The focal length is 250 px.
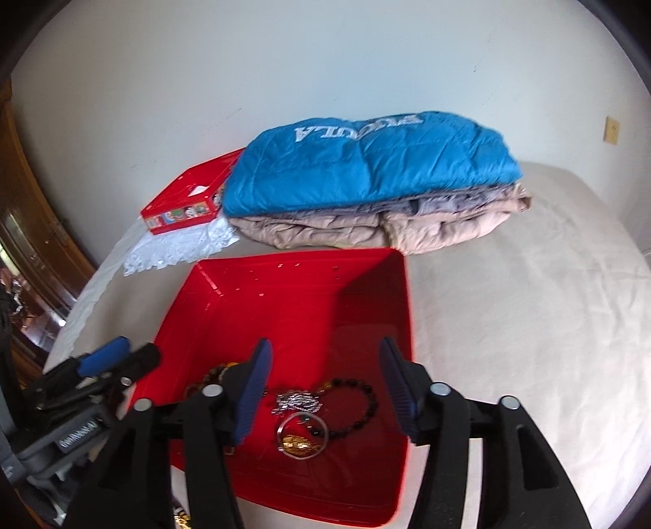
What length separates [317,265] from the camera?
0.869 feet

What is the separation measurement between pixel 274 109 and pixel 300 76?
10.4 centimetres

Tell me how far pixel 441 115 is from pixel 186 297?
1.552ft

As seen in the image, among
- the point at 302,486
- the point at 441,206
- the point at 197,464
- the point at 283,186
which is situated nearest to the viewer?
the point at 197,464

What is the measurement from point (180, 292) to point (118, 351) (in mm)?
114

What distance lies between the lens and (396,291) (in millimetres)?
230

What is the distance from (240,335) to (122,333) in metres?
0.265

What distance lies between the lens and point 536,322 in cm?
19.9

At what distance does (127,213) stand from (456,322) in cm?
114.4

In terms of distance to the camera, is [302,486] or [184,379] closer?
[302,486]

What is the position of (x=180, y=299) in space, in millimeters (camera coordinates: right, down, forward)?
(-168, 26, 256)

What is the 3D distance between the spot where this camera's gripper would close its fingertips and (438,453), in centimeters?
8.8

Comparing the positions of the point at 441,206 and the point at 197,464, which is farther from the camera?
the point at 441,206

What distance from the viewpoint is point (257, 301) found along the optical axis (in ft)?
1.029

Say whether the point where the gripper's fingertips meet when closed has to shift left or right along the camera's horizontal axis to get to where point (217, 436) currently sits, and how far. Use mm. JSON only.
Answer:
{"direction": "left", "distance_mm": 31}

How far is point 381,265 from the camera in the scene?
0.803 feet

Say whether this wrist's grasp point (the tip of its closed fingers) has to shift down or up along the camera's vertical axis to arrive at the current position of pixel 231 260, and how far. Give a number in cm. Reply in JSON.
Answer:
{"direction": "up", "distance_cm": 5.6}

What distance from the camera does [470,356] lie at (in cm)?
20.3

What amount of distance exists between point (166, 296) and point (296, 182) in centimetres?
28.4

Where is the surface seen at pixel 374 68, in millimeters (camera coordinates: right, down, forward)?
(105, -445, 389)

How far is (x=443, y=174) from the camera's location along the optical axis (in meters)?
0.272

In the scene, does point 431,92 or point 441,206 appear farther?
point 431,92

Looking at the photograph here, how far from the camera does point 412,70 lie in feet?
1.228

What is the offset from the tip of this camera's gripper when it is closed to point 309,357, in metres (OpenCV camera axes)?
(-0.017, 0.045, 0.116)

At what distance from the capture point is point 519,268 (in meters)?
0.250

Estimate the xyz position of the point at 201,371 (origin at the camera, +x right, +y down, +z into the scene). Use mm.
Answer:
(-147, 112, 254)

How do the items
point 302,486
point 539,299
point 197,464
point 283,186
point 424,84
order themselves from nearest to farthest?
1. point 197,464
2. point 302,486
3. point 539,299
4. point 283,186
5. point 424,84
